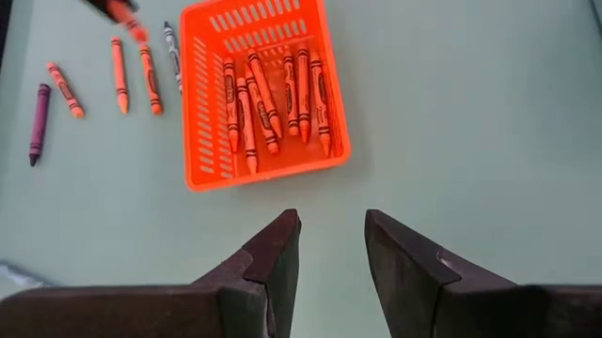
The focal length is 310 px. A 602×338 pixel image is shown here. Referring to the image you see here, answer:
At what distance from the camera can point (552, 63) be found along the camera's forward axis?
0.225m

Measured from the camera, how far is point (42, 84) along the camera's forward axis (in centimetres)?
32.7

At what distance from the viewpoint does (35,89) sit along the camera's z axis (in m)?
0.334

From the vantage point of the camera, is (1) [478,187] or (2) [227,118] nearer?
(1) [478,187]

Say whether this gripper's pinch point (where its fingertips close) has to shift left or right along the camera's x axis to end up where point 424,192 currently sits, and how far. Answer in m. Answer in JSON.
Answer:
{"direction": "right", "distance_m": 0.079}

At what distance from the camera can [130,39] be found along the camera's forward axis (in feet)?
1.052

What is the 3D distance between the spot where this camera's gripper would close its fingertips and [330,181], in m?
0.133

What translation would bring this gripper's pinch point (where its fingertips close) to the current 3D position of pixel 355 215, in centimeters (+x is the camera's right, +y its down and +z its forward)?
(2.9, 1.5, 12.3)

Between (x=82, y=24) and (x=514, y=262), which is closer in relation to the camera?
(x=514, y=262)

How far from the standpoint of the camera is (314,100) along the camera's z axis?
0.255 metres

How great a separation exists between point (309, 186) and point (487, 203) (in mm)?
129

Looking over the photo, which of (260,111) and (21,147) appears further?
(21,147)

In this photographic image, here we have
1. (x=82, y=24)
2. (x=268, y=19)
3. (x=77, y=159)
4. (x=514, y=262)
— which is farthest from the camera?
(x=82, y=24)

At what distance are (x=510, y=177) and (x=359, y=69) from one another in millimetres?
141

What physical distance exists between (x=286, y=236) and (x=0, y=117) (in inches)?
16.72

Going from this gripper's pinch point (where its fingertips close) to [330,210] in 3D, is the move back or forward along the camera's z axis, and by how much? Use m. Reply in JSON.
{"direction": "forward", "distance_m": 0.127}

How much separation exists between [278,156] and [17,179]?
0.282 meters

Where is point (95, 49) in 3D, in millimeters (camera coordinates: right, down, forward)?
(-227, -133, 328)

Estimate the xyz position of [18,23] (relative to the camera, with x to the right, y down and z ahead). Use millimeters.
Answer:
(-341, -177, 362)

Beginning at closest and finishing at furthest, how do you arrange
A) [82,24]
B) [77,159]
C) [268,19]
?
1. [268,19]
2. [77,159]
3. [82,24]

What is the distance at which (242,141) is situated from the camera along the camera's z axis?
0.863ft

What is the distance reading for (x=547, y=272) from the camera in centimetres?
19.8

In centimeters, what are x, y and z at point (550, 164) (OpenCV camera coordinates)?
(17.3, -0.4, 21.1)

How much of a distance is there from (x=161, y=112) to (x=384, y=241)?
0.271 meters

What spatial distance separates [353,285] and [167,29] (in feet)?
0.980

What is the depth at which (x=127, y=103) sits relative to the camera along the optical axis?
0.301 m

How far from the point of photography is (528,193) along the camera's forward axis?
210mm
